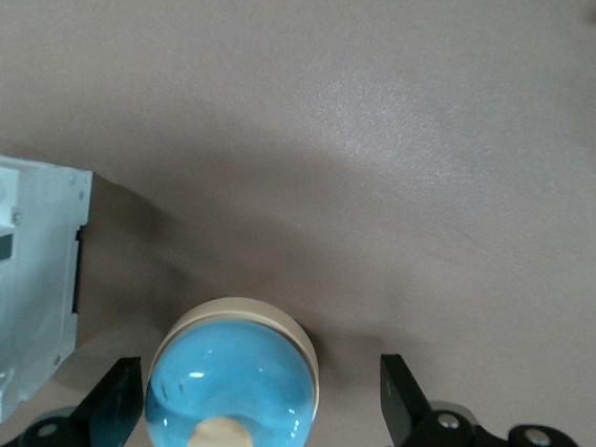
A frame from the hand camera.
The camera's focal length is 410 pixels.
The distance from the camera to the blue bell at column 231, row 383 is 5.0 inches.
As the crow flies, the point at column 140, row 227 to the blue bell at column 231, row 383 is 2.6 inches.
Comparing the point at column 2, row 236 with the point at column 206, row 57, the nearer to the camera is the point at column 2, row 236.
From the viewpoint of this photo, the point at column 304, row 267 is 6.1 inches away.
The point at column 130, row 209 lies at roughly 5.9 inches from the camera.
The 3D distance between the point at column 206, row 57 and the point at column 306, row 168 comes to 2.1 inches.
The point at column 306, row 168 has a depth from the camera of 5.8 inches.
